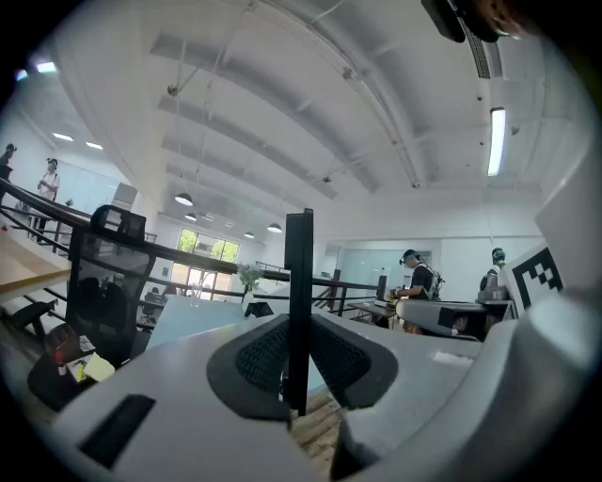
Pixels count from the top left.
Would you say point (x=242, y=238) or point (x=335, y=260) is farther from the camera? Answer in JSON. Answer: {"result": "point (x=242, y=238)"}
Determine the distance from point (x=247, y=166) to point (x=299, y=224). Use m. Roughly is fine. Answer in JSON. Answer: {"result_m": 4.8}
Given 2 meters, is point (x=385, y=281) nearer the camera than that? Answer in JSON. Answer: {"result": false}
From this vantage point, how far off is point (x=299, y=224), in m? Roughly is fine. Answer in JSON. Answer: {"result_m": 0.1}
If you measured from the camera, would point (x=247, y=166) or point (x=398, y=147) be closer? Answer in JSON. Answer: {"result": "point (x=398, y=147)"}
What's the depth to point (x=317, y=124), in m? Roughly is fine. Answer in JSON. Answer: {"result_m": 2.3}
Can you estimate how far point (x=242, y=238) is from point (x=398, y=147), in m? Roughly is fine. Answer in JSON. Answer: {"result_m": 7.0}
